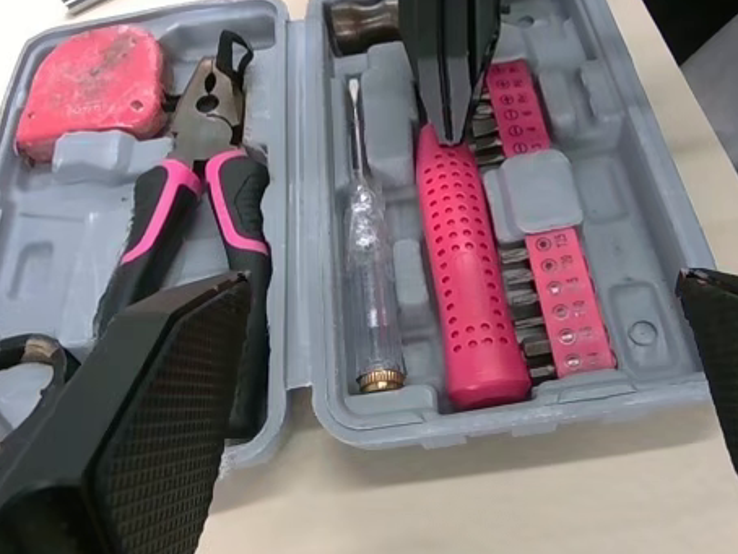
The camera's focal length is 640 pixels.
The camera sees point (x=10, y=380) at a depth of 224 mm.
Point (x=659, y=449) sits 175 mm from the camera.
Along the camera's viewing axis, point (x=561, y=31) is 249 mm out.
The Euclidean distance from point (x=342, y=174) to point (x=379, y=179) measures 13 mm.
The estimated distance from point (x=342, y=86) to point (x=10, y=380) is 157 mm.
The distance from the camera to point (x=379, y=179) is 229 mm.
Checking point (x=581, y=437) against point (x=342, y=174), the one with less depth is point (x=581, y=437).
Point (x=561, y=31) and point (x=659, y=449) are 165 mm apart.
